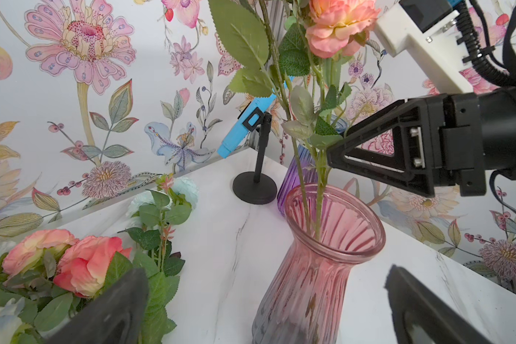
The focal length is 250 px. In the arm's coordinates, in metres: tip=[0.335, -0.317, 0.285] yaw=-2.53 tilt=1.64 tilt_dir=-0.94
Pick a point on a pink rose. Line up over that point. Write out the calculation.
Pink rose: pixel (84, 263)
Where the gripper would land: below the picture
Offset right in the picture ~ -0.185 m
Offset up in the picture ~ 0.148 m
Picture right, in the arm's axes = (cos(yaw), sin(yaw)) = (cos(-2.53), sin(-2.53)) = (-0.819, -0.574)
Picture up, in the arm's axes = (-sin(yaw), cos(yaw)) = (0.574, -0.819)
Move = offset right * picture right + offset up * picture up = -0.185 * (-0.819, -0.574) + 0.148 * (0.574, -0.819) = (0.236, -0.015) m
Goal = tip + move = (0.335, -0.317) + (0.236, -0.015) = (0.571, -0.332) m
Distance to move = sqrt(0.236**2 + (-0.015)**2) = 0.236 m
Already lined up (within 0.02 m)? 0.236 >= 0.02, so no
